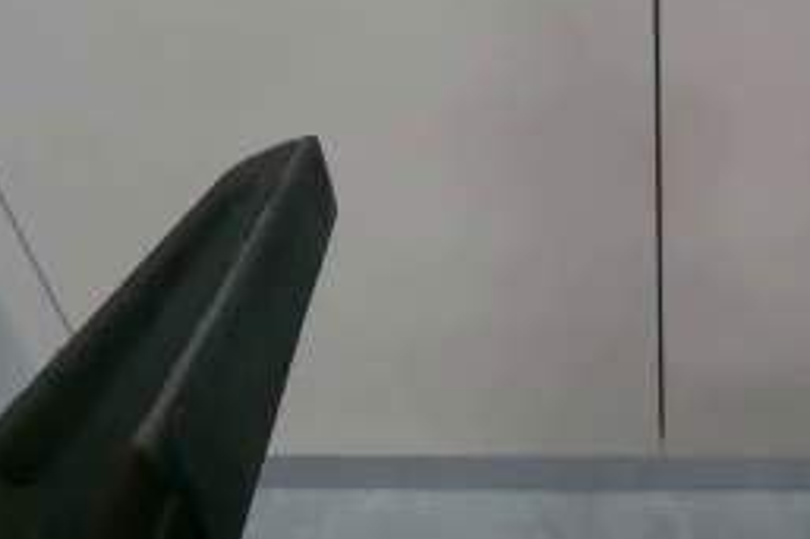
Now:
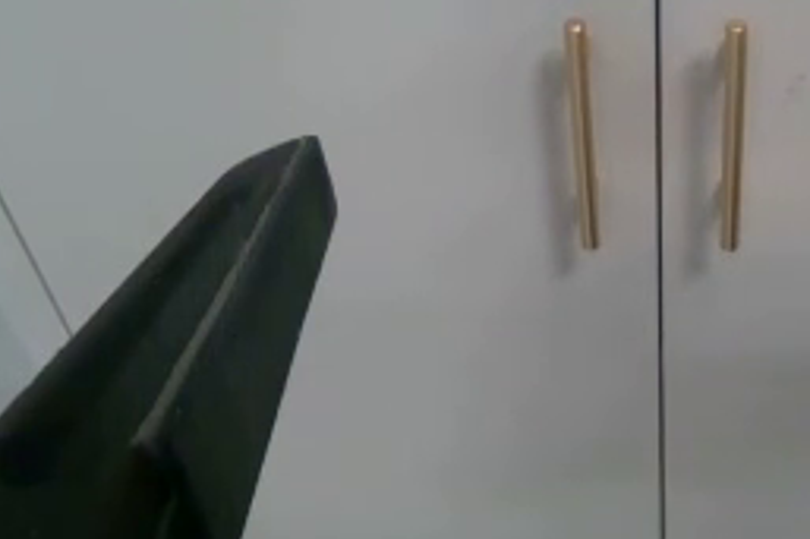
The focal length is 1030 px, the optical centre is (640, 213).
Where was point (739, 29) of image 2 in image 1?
out of view
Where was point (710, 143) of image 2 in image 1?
out of view
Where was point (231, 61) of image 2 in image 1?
out of view
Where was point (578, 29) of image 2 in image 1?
out of view
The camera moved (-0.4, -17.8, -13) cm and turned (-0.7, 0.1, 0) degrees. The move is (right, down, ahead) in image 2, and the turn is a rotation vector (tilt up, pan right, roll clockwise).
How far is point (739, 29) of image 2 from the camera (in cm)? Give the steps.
Same point in image 1: out of view, so can't triangulate
Depth ≈ 50.6 cm
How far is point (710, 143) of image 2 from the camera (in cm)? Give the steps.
Same point in image 1: out of view, so can't triangulate
Depth ≈ 57.8 cm
